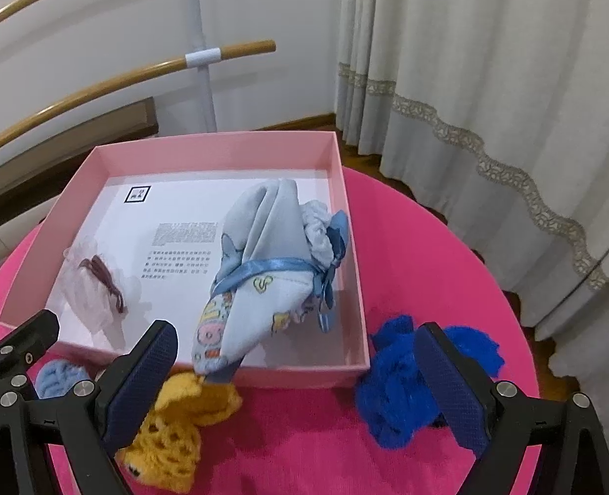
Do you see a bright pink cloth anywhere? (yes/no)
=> Yes.
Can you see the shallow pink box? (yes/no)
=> Yes.
